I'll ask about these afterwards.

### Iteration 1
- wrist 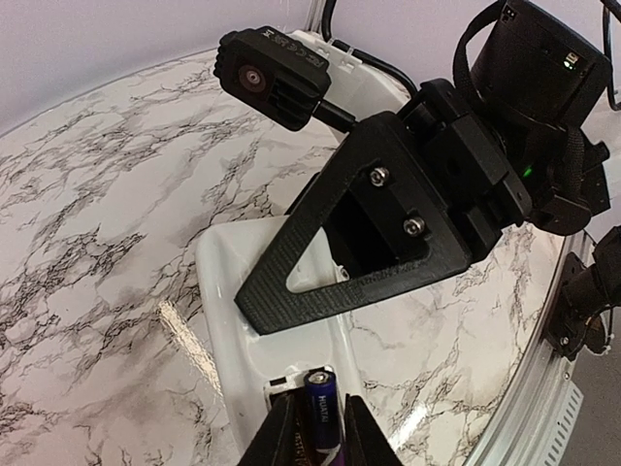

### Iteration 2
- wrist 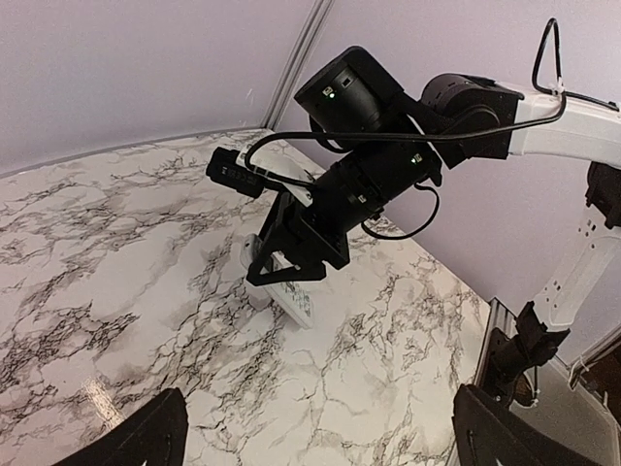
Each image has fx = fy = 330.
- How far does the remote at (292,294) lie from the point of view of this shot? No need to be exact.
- ~38 cm.
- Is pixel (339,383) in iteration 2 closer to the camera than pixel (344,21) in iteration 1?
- Yes.
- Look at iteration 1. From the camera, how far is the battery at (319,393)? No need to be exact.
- ~9 cm.
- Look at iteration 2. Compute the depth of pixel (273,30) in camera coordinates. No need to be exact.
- ~64 cm.
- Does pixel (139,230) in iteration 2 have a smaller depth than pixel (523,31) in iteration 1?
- No.
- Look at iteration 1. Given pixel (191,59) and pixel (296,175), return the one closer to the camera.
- Pixel (296,175).
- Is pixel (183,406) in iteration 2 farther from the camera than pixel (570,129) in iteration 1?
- No.
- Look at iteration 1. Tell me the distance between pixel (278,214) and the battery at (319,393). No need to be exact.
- ~28 cm.
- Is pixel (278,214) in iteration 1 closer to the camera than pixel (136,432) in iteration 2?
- No.
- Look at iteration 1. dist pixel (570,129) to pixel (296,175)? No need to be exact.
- ~31 cm.
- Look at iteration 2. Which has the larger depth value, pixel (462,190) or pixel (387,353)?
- Pixel (462,190).
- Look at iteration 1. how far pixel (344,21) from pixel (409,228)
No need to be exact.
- ~74 cm.
